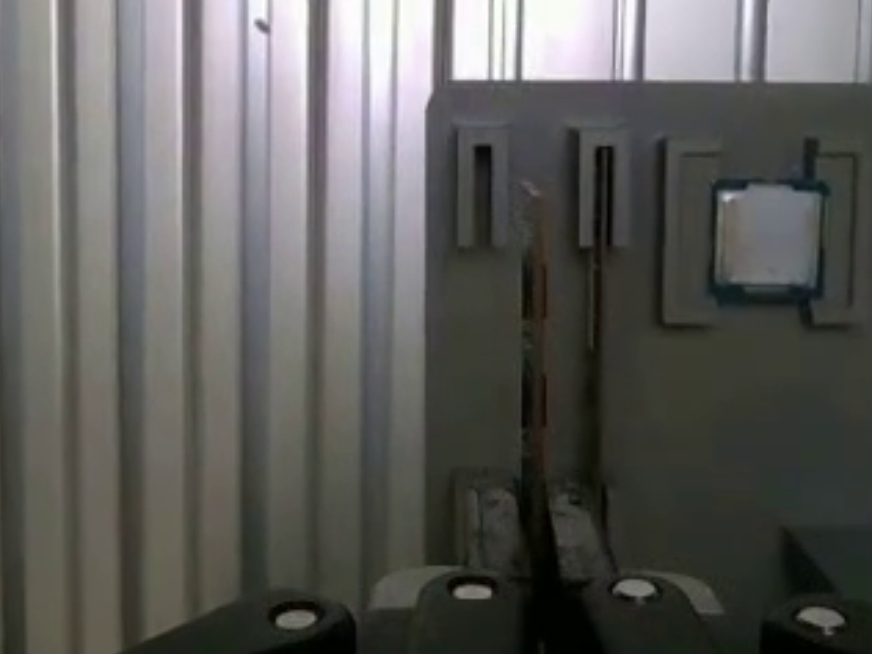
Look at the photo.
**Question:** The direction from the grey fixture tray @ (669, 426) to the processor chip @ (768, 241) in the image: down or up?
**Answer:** Up

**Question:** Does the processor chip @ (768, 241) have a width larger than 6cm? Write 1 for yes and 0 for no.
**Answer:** 0

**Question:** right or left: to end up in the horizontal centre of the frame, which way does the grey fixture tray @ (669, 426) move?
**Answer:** Left

